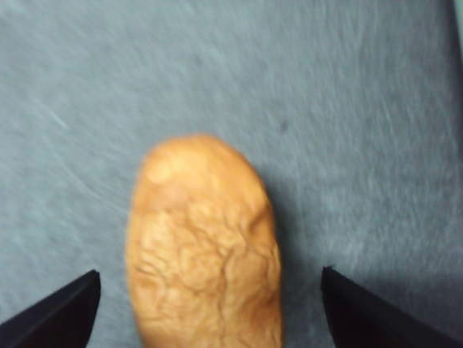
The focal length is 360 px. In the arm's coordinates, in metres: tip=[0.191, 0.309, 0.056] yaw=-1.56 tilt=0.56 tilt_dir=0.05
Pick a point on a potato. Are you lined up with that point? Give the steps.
Potato: pixel (204, 268)
Going straight down, the gripper lands at: (213, 281)
Offset right in the picture: about -0.003 m
Offset up in the picture: about 0.004 m
Picture right, in the arm's axes = (cos(yaw), sin(yaw)) = (cos(-1.56), sin(-1.56)) = (0.011, -1.000)
Picture up, in the arm's axes = (-sin(yaw), cos(yaw)) = (1.000, 0.011)
Move = offset right * picture right + offset up * picture up = -0.003 * (0.011, -1.000) + 0.004 * (1.000, 0.011) = (0.004, 0.003) m
New position = tip + move = (0.191, 0.309) + (0.004, 0.003) = (0.195, 0.312) m
Distance to move = sqrt(0.004^2 + 0.003^2) = 0.005 m
Lined up (within 0.02 m)? 0.005 < 0.02, so yes
